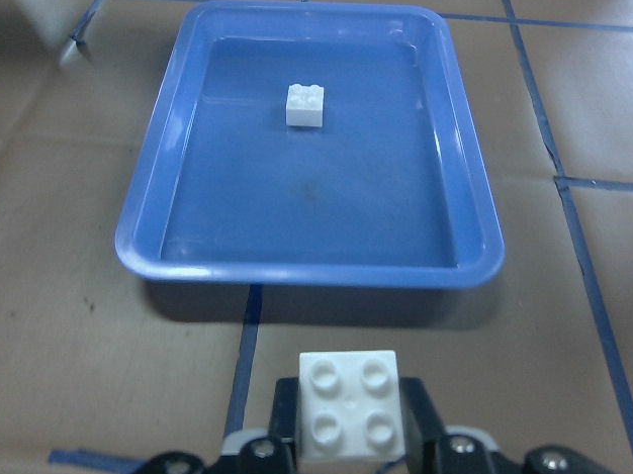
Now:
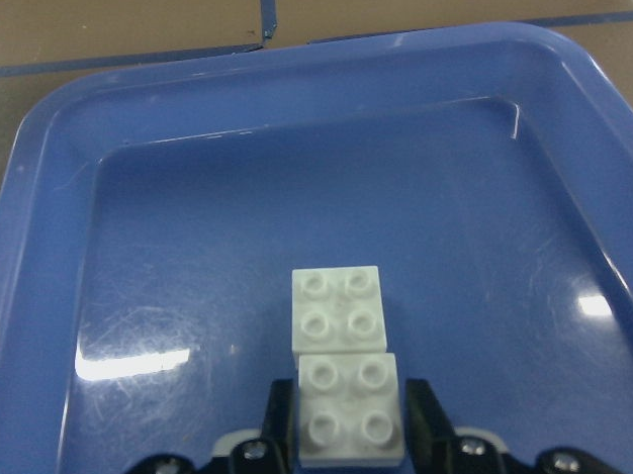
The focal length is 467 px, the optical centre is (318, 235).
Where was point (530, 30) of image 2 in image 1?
[426, 12]
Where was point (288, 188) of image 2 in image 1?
[299, 64]
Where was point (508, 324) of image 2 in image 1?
[375, 121]
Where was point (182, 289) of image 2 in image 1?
[245, 91]
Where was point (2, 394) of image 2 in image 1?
[179, 98]
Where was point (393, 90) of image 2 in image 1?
[358, 31]
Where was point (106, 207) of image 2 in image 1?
[216, 59]
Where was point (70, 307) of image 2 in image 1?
[199, 88]
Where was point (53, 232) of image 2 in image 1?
[196, 59]
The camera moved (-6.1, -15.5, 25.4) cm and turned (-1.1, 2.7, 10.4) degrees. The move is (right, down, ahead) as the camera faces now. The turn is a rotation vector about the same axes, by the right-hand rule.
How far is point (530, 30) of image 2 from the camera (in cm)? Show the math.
In image 1: (426, 12)
Lens distortion: small
Corrected for the turn = (426, 12) rotated by (1.1, -2.7, -10.4) degrees = (361, -11)
Shift in x = 361 − 530 = -169 px
Pixels from centre = 361 − 318 = 43 px
Depth = (focal length × move right − pixels from centre × move ahead) ÷ shift = (467 × (-6.1) − 43 × 25.4) ÷ (-169) = (-2848.7 − 1092.2) ÷ (-169) = -3940.9 ÷ (-169) = 23.3 cm
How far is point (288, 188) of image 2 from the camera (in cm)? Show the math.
In image 1: (299, 64)
Lens distortion: small
Corrected for the turn = (299, 64) rotated by (1.1, -2.7, -10.4) degrees = (245, 61)
Shift in y = 61 − 188 = -127 px
Pixels from centre = 61 − 235 = -174 px
Depth = (focal length × move down − pixels from centre × move ahead) ÷ shift = (467 × (-15.5) − (-174) × 25.4) ÷ (-127) = (-7238.5 − (-4419.6)) ÷ (-127) = -2818.9 ÷ (-127) = 22.2 cm
